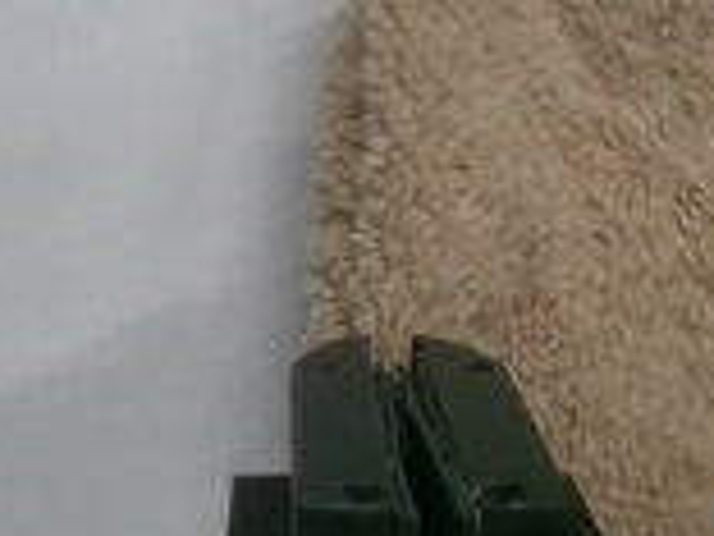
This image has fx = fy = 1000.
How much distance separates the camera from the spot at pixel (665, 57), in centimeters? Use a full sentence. The spot at pixel (665, 57) sits 17.8 centimeters from the camera.
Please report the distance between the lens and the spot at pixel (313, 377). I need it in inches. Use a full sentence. The spot at pixel (313, 377) appears at a camera distance of 3.9 inches.
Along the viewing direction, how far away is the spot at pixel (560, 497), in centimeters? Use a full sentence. The spot at pixel (560, 497) appears at a camera distance of 7.6 centimeters.
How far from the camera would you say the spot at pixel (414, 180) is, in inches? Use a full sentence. Relative to the camera, the spot at pixel (414, 180) sits at a depth of 5.5 inches.
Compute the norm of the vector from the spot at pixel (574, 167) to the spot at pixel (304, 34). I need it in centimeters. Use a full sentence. The distance from the spot at pixel (574, 167) to the spot at pixel (304, 34) is 5.2 centimeters.
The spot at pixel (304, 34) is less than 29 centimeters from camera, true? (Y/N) Y.
